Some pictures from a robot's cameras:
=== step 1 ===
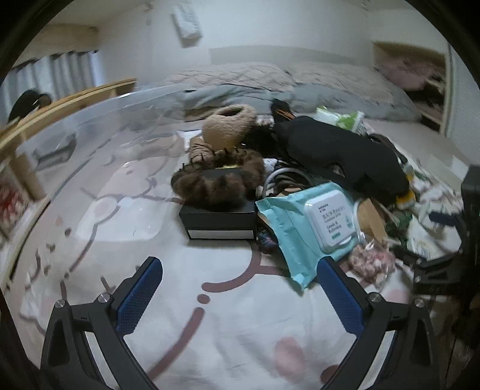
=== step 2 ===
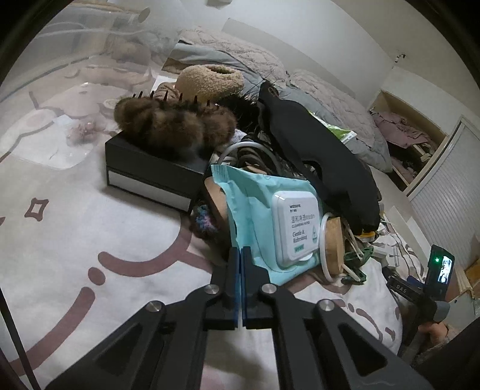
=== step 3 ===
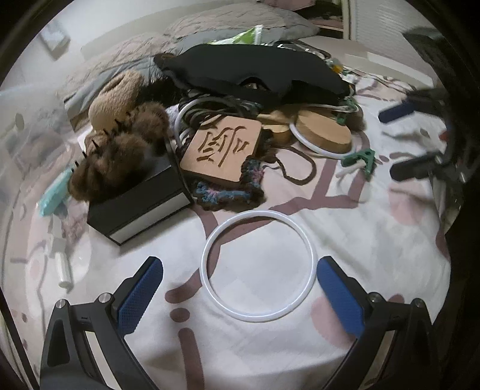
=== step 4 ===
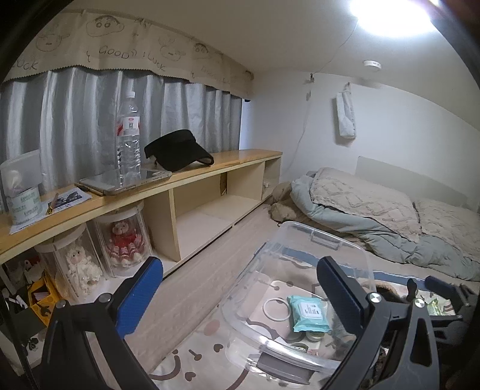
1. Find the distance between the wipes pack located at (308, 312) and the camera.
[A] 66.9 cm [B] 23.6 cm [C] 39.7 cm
[C] 39.7 cm
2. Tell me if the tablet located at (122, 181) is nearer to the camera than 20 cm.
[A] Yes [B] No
[B] No
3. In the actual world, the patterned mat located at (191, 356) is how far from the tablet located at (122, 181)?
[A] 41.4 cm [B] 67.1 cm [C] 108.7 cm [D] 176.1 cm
[A] 41.4 cm
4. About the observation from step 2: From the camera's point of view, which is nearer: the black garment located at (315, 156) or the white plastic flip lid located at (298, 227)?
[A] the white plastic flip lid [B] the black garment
[A] the white plastic flip lid
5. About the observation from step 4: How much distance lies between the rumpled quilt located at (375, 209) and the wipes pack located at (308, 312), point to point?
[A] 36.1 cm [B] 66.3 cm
[B] 66.3 cm
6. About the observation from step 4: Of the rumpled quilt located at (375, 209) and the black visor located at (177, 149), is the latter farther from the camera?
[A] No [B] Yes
[A] No
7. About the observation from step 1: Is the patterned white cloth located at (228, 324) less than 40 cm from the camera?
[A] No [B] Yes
[B] Yes
